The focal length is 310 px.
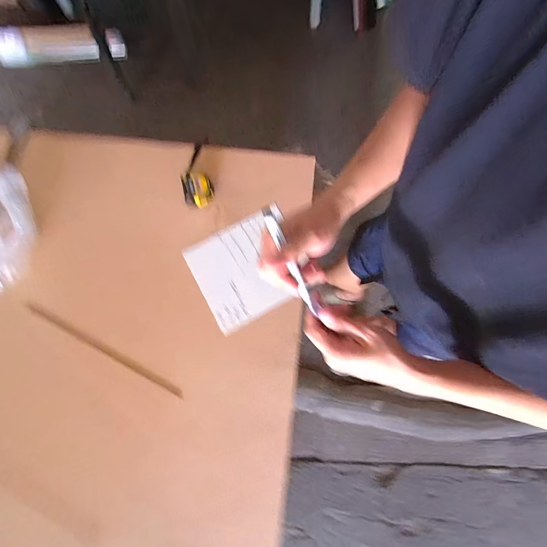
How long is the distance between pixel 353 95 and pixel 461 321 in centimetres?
167.0

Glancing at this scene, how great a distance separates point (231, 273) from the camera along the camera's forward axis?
70.2 cm

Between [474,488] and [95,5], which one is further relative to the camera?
[95,5]

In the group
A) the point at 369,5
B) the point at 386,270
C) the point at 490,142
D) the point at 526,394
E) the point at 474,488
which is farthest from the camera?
the point at 369,5

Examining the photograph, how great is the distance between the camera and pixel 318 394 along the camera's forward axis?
1271mm

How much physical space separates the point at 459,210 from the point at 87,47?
6.921 ft

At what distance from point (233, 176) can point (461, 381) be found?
2.060 ft

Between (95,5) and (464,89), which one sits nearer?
(464,89)

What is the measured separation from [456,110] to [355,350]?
0.816 ft

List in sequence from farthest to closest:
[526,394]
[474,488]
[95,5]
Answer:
1. [95,5]
2. [474,488]
3. [526,394]

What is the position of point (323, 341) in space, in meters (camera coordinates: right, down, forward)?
(0.058, 0.079, 0.356)

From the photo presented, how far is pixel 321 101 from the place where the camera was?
5.646 feet

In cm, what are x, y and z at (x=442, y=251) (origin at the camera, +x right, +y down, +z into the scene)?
(19.3, -2.4, 35.8)

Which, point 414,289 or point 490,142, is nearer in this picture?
point 490,142

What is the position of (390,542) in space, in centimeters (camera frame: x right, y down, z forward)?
(45.7, 105.0, 115.6)

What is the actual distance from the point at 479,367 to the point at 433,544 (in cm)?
127.4

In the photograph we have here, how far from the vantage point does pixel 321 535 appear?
3.802ft

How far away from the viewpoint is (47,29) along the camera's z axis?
1.639 metres

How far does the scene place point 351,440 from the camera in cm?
125.1

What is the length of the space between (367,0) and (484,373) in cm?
216.2

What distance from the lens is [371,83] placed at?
5.535 feet

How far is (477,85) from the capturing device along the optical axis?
0.258 m

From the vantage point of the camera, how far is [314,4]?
1755 mm
